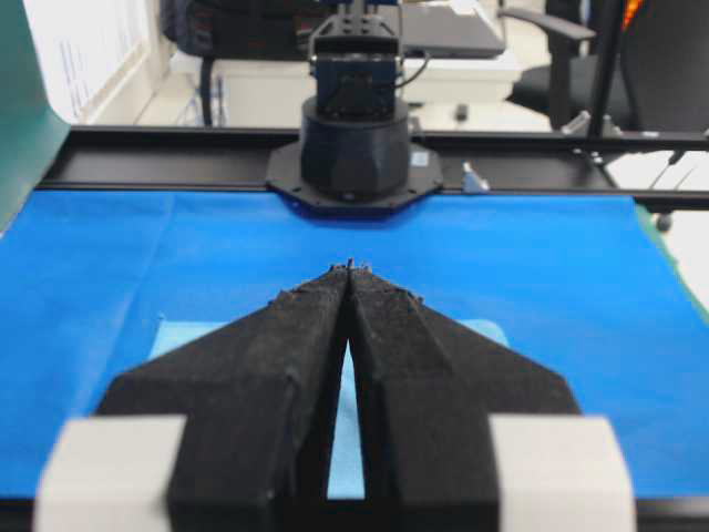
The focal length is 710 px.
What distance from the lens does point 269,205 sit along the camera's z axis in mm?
823

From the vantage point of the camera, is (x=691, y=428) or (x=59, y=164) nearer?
(x=691, y=428)

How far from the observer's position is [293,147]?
37.20 inches

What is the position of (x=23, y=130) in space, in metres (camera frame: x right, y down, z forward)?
(-0.385, -0.159, 0.851)

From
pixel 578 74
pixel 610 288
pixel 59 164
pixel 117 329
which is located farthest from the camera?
pixel 578 74

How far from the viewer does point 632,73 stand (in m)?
1.67

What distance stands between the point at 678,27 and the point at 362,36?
4.104ft

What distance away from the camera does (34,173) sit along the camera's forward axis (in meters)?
0.87

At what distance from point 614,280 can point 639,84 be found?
1.18m

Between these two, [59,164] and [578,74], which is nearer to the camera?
[59,164]

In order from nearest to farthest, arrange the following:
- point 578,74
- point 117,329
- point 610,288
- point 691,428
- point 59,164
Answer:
point 691,428
point 117,329
point 610,288
point 59,164
point 578,74

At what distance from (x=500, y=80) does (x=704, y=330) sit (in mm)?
1060

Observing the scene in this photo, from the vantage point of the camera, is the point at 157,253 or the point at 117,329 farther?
the point at 157,253

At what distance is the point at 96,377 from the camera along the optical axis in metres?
0.11

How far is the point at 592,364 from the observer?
0.11 meters

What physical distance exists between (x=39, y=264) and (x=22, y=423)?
2.218ft

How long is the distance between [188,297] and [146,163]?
83.0 centimetres

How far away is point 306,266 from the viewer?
2.321 feet

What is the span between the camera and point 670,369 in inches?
3.83

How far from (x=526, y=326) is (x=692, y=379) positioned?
4.4cm

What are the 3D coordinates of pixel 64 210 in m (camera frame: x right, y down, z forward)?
(-0.321, -0.060, 0.815)

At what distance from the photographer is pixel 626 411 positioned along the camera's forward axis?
9.6 centimetres

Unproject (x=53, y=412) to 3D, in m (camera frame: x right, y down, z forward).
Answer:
(-0.039, 0.020, 0.094)
